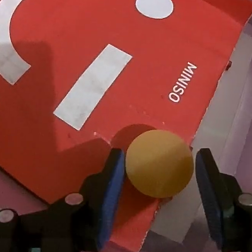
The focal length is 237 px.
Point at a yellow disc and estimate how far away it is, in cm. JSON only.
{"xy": [159, 163], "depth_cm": 12.3}
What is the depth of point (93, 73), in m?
0.15
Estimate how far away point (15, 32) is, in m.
0.15
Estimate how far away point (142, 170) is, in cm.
12.0
